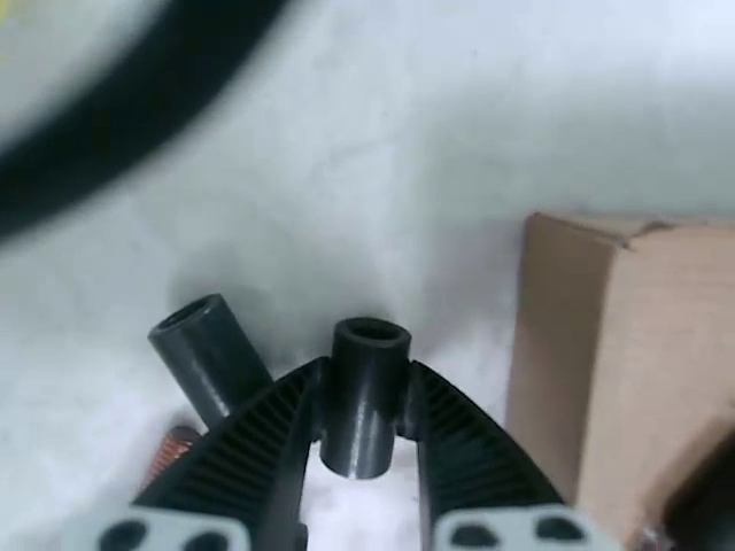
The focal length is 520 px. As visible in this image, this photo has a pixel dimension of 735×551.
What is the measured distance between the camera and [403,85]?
0.109m

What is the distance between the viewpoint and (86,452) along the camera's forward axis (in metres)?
0.131

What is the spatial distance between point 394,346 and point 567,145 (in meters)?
0.059

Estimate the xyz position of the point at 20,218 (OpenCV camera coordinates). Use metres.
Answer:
(-0.076, -0.012, 0.109)

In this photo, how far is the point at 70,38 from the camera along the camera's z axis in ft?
0.323

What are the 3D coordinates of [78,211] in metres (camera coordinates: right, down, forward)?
(-0.064, -0.014, 0.110)

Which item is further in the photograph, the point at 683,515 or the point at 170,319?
the point at 683,515

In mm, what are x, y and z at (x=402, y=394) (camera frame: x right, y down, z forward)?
(5, 28, 121)

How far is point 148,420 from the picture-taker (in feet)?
0.426

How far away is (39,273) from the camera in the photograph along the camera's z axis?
0.113m

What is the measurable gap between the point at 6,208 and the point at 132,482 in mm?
75

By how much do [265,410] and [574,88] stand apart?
0.306ft

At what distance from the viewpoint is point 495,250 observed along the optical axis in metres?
0.123

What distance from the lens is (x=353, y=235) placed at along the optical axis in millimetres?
119

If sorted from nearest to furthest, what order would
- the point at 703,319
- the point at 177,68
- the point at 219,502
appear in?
1. the point at 219,502
2. the point at 177,68
3. the point at 703,319

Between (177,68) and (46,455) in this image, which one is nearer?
(177,68)

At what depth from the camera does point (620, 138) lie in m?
0.116

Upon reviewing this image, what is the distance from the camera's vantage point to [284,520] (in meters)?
0.090

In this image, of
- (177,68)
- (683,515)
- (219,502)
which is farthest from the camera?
(683,515)

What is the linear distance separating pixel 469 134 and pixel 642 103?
0.039m

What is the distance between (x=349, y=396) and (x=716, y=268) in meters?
0.090

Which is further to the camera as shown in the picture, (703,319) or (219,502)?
(703,319)

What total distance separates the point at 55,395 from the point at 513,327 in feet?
0.371
